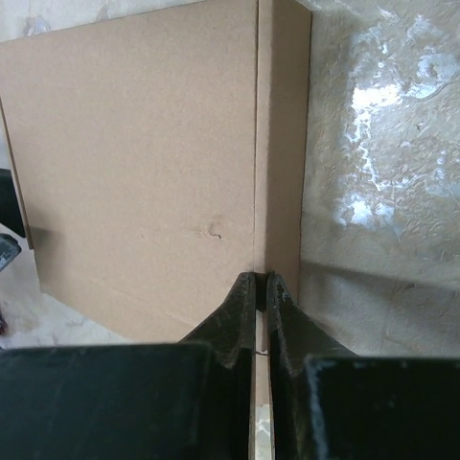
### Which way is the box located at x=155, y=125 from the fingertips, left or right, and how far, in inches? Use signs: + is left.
1.8

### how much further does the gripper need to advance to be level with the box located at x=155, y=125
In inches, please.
2.2

